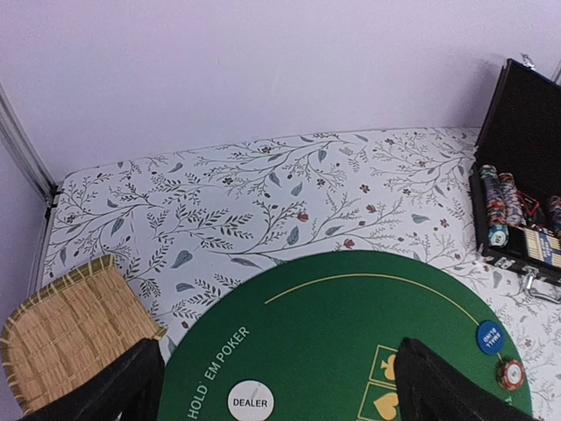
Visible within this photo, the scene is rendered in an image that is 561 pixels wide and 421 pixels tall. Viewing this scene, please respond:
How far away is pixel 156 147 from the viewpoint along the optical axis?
46.8 centimetres

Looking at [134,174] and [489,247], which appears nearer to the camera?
[489,247]

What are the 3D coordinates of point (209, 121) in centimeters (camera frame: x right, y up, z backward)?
(-11.1, 13.6, -45.8)

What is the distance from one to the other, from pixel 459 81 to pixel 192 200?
55.1 cm

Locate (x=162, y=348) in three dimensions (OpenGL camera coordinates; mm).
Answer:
(-130, -159, -293)

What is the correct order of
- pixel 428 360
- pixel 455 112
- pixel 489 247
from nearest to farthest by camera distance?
pixel 428 360 → pixel 489 247 → pixel 455 112

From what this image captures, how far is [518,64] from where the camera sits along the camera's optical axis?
36.4 centimetres

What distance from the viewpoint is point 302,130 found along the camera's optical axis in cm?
51.9

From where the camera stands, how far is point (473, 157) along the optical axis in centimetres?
53.3

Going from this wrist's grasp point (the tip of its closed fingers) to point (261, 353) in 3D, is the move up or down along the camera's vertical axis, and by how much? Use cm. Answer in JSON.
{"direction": "down", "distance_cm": 10.8}

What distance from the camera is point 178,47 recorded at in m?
0.348

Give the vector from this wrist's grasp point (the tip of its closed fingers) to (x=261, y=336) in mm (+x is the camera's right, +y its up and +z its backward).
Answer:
(-19, -92, -217)

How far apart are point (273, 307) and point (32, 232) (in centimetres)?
42.2

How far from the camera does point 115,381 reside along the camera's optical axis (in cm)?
6.3

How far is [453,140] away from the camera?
1.838ft

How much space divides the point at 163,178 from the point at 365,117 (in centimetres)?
37.3

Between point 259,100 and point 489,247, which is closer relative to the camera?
point 489,247

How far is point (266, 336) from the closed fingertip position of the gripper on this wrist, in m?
0.236

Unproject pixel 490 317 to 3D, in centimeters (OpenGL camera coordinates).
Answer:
(29.4, -15.3, -32.4)

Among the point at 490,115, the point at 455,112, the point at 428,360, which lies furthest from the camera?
the point at 455,112

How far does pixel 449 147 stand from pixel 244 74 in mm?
432

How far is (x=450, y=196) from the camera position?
0.458 m

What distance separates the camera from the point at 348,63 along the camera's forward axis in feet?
1.401

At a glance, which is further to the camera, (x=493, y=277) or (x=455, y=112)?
(x=455, y=112)

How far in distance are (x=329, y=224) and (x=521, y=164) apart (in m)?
0.423

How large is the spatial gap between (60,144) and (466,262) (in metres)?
0.670

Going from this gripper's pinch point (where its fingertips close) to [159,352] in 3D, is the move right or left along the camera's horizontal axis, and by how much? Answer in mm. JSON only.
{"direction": "left", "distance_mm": 43}
